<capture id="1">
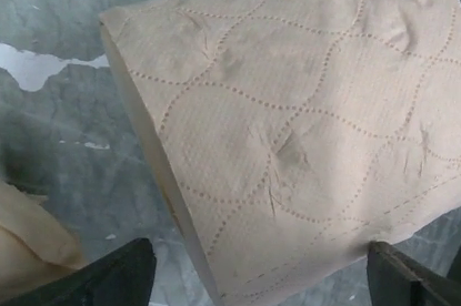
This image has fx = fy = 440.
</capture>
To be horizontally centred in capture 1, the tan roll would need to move left.
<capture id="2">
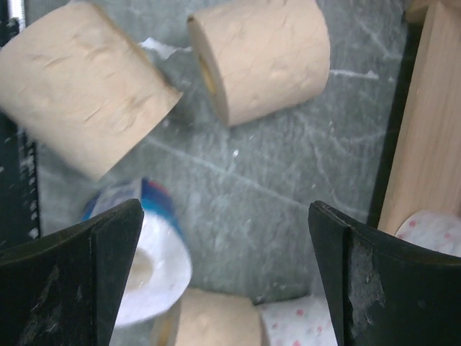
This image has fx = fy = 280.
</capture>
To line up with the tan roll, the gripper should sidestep left.
